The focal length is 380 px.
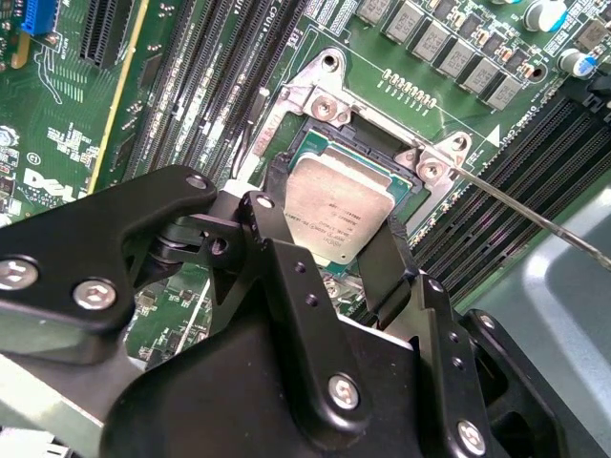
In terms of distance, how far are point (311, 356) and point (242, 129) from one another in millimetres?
95

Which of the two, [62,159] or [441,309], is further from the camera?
[62,159]

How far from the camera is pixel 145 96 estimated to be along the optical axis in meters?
0.124

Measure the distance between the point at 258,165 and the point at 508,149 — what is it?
94 millimetres

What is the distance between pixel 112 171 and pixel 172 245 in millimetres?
44

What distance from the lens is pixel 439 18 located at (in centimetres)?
11.6

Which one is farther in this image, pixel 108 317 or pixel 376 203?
pixel 376 203

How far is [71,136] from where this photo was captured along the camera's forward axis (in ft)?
0.464

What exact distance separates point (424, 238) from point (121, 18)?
137mm

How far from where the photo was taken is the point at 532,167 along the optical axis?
5.52 inches

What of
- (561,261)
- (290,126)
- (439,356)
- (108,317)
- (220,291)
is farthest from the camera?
(561,261)

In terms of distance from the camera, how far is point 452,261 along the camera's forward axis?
16.9cm

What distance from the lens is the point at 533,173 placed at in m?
0.142

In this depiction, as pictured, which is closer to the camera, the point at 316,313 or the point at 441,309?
the point at 316,313

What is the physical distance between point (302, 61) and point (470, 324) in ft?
0.325

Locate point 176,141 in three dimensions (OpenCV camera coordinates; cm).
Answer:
(-4.7, -3.1, 13.9)

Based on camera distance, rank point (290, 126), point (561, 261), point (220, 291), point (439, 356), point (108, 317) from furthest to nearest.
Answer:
point (561, 261) → point (290, 126) → point (220, 291) → point (439, 356) → point (108, 317)

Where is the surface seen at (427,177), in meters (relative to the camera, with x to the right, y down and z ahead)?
(0.046, -0.018, 0.141)

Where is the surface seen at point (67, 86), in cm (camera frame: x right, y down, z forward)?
(-8.3, -4.9, 13.1)

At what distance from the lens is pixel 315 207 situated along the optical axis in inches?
5.72

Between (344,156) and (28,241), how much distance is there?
0.099m

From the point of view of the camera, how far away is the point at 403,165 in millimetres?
144

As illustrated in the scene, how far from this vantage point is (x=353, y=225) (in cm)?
15.0
